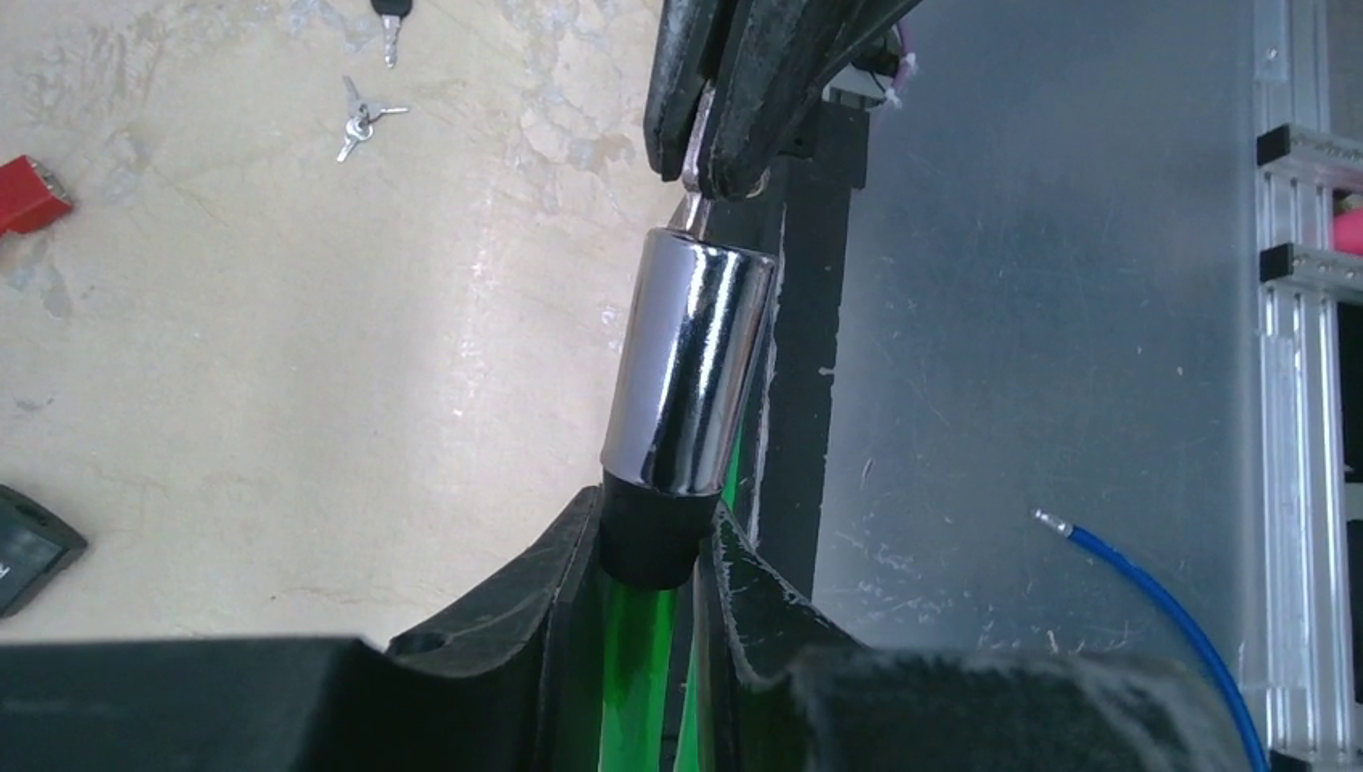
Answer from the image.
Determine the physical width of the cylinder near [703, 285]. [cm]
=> It's about 2.1 centimetres across.
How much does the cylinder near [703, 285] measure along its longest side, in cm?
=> Probably 4.0 centimetres.
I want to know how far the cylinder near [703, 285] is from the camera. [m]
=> I'd estimate 0.106 metres.
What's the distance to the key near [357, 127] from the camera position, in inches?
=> The key near [357, 127] sits about 17.8 inches away.
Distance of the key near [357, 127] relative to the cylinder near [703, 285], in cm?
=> About 44.0 centimetres, straight-line.
